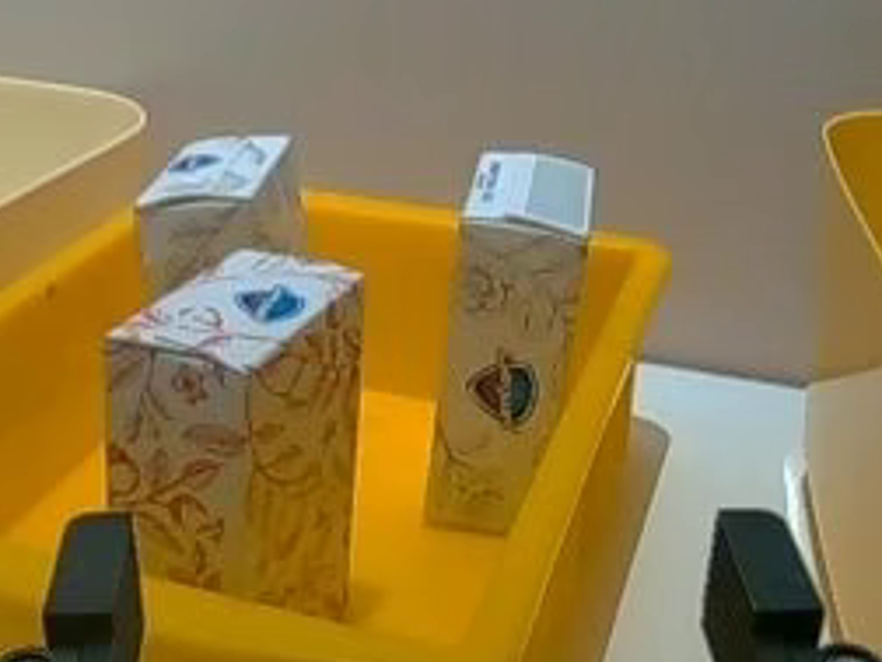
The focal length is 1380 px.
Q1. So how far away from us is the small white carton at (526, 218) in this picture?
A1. That's 14.6 in.

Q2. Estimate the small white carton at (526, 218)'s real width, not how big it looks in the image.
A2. 1.3 in or so.

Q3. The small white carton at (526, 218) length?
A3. I'd guess 4.4 in.

